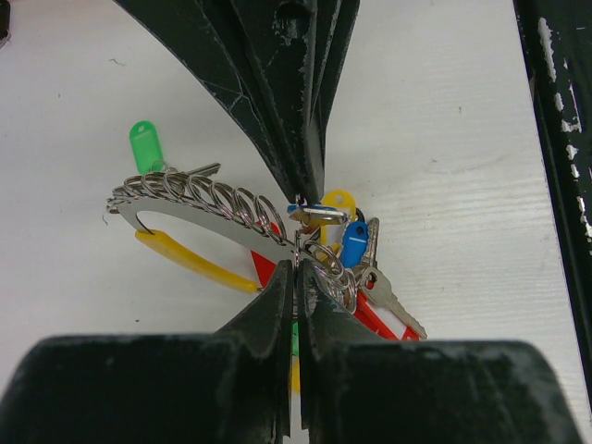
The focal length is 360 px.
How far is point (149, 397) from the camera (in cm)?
3.1
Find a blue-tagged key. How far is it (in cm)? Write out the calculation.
Location: (356, 233)
Edges: (342, 243), (366, 246)
Size in pixels = sqrt((366 - 342)^2 + (246 - 243)^2) = 24 px
Actual size: about 1.5 cm
Distance = focal length * actual size / size in pixels = 360 * 1.5 / 24 = 22.5 cm
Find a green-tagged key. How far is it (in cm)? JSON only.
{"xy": [144, 142], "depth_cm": 27.5}
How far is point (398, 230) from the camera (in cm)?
22.8
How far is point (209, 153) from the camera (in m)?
0.265
